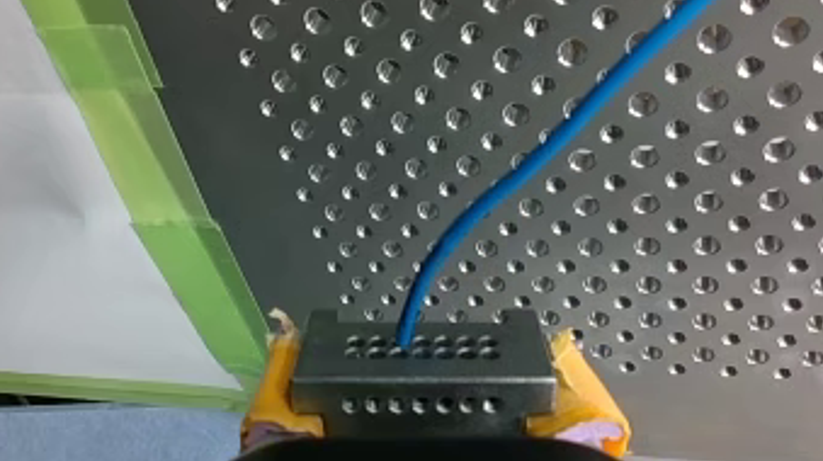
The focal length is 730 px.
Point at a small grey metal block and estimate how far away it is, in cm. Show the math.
Position in the image: (457, 386)
Endpoints: (294, 373), (552, 373)
Size in the image = 552 - 294 = 258 px
Actual size ~ 3.9 cm
Depth = focal length * actual size / size in the image = 730 * 3.9 / 258 = 11.0 cm
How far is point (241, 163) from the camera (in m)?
0.297
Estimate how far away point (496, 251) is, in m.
0.299
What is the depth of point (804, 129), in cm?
23.0
